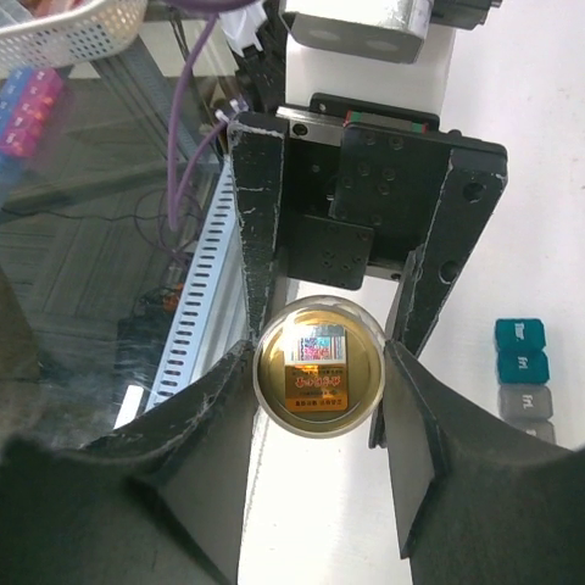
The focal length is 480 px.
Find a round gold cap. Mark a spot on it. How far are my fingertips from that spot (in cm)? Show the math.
Where the fingertips would meet: at (321, 352), depth ≈ 14.9 cm
Round gold cap: at (319, 352), depth ≈ 13.9 cm
Ahead = object depth − fingertip depth = 13.9 − 14.9 = -1.0 cm
Right of the fingertips ≈ 0.0 cm
Down from the fingertips ≈ -0.1 cm
Straight-line distance = √(ahead² + right² + down²) = √((-1.0)² + 0.0² + (-0.1)²) = 1.0 cm
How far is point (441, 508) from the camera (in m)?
0.074
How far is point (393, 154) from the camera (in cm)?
17.6
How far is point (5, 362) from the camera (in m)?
0.522
